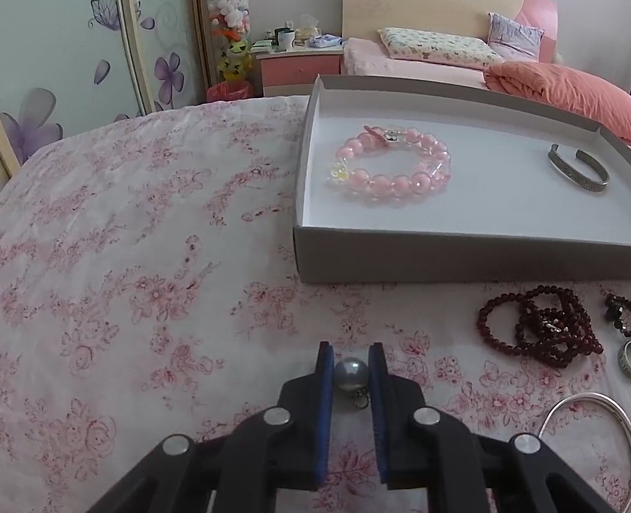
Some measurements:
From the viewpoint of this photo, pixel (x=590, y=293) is fourteen centimetres away.
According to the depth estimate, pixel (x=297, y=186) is sixteen centimetres from the camera.
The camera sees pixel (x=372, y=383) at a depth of nine centimetres.
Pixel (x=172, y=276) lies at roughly sixteen centimetres from the camera.
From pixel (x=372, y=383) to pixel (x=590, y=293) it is fifteen centimetres.
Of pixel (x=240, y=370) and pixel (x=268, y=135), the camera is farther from pixel (x=268, y=135).
